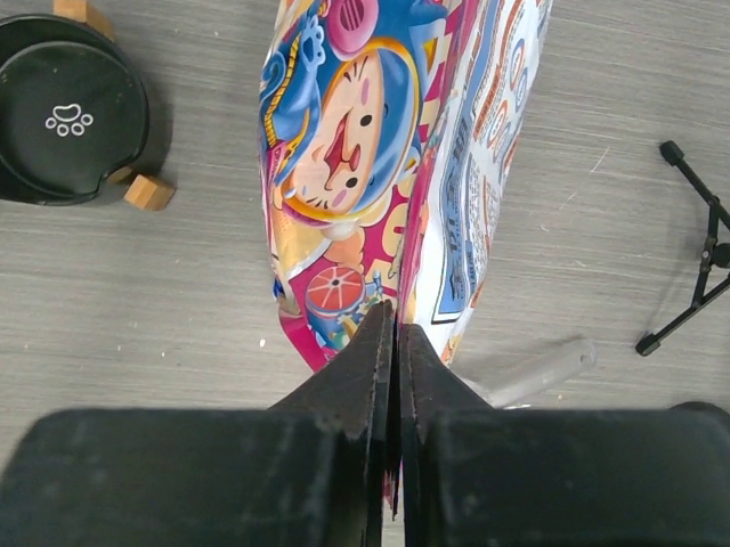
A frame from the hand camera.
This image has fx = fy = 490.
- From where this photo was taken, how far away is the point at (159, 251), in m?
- 0.418 meters
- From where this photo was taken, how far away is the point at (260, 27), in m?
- 0.407 meters
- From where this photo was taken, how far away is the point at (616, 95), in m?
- 0.429 meters
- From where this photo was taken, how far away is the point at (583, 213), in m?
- 0.436 meters
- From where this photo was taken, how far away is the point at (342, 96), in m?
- 0.192 meters
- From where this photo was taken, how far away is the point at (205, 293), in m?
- 0.422 meters
